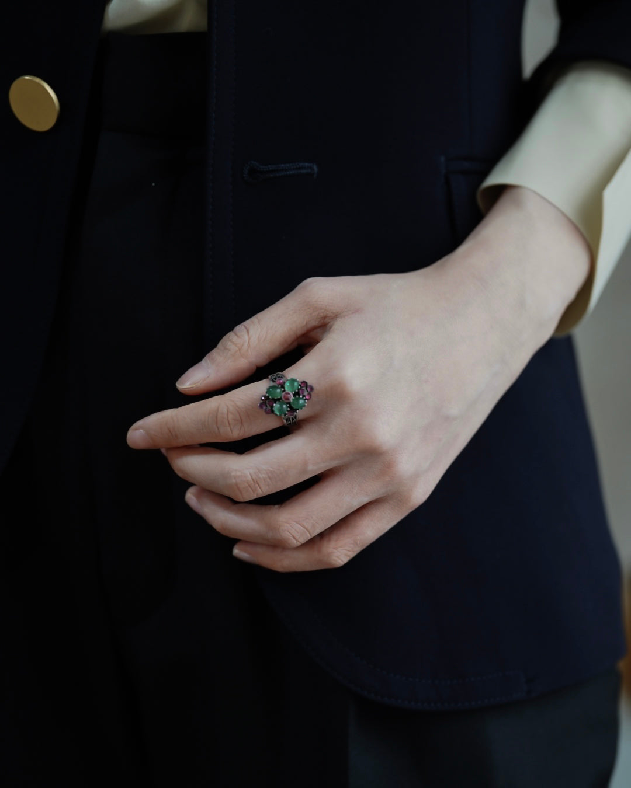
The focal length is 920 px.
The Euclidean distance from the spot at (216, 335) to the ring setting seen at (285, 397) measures 48 mm.
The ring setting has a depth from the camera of 339 mm.
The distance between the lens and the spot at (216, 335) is 369 mm.
